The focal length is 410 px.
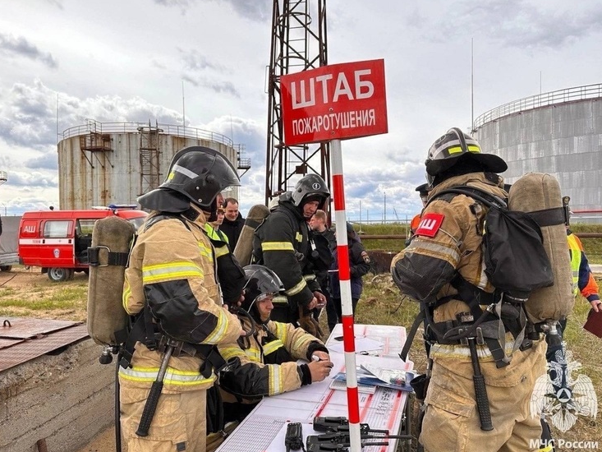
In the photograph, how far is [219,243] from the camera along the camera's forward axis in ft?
8.54

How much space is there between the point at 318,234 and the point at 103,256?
306 cm

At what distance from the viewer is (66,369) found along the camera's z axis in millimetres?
3549

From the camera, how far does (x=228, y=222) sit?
591cm

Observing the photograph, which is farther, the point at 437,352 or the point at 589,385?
the point at 589,385

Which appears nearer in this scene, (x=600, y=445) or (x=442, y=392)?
(x=442, y=392)

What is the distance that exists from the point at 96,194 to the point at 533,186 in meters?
25.4

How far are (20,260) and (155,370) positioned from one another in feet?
43.5

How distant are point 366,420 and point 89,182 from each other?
83.4ft

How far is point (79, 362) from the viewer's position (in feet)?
12.1

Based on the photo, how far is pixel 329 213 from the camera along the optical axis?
12075 mm

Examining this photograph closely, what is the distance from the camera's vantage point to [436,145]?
7.64 feet

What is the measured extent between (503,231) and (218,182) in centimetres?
150

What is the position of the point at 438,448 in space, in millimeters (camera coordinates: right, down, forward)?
(677, 1090, 2003)

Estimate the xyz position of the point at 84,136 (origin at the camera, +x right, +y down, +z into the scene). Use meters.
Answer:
(-12.64, -5.24, 23.83)

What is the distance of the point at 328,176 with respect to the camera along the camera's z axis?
1389cm

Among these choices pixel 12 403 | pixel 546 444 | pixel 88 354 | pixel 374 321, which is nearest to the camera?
pixel 546 444

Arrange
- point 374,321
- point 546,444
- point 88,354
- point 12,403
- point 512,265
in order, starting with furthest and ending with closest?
point 374,321 → point 88,354 → point 12,403 → point 546,444 → point 512,265

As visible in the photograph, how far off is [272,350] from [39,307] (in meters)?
7.89

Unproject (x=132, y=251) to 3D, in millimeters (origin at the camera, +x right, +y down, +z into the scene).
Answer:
(-869, 133, 2110)

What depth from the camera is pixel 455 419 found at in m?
1.96

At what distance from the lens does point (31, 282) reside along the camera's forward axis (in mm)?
12535

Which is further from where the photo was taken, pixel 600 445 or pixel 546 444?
pixel 600 445
